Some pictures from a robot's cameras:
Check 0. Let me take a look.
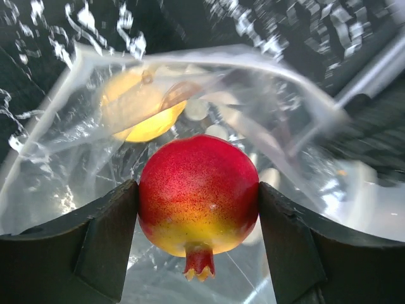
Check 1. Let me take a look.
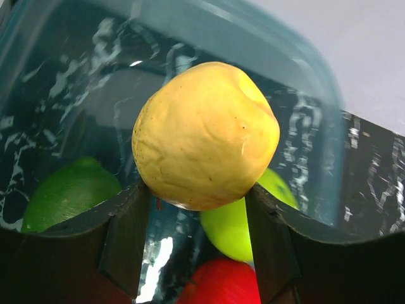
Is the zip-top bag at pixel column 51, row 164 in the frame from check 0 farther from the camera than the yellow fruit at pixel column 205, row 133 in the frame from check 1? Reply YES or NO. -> YES
